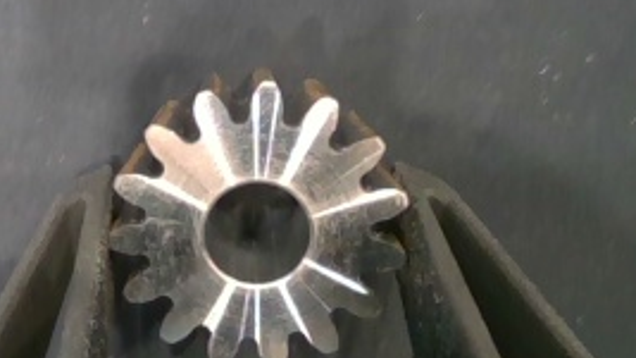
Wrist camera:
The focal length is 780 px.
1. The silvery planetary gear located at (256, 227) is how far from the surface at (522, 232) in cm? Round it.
About 5 cm.
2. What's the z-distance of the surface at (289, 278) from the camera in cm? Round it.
About 11 cm.
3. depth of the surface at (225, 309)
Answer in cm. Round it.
About 11 cm.
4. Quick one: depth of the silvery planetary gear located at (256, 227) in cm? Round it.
About 12 cm.
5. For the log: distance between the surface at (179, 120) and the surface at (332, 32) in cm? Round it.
About 3 cm.
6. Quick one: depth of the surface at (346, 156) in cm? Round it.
About 11 cm.
